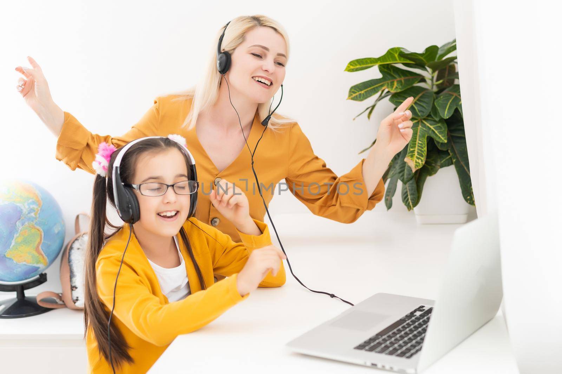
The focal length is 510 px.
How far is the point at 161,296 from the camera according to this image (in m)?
0.96

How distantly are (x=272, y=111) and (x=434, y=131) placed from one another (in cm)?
53

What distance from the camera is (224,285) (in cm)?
80

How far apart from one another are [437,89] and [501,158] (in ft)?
3.90

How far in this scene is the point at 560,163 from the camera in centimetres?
70

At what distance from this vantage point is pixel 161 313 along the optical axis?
0.79m

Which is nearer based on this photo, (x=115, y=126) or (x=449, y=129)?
(x=449, y=129)

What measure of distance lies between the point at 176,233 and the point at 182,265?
7cm

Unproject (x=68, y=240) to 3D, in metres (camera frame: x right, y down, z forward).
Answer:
(-0.85, 0.21, 2.04)

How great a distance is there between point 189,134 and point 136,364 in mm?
673

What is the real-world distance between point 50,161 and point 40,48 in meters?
0.44

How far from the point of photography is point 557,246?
701mm

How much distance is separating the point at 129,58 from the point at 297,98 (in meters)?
0.68

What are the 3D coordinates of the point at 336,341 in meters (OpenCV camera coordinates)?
(0.08, 0.21, 0.70)

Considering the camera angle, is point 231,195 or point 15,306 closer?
point 231,195

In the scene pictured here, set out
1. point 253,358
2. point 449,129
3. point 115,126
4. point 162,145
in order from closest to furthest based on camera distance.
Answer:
point 253,358
point 162,145
point 449,129
point 115,126

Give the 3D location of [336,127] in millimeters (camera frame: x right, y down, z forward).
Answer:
(219, -234, 2014)

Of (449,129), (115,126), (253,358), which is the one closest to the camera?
(253,358)

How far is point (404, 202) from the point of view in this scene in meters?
1.75

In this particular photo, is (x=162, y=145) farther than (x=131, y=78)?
No

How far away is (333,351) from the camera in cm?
67

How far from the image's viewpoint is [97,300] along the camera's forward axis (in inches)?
37.0

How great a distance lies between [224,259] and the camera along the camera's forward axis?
1.14 m
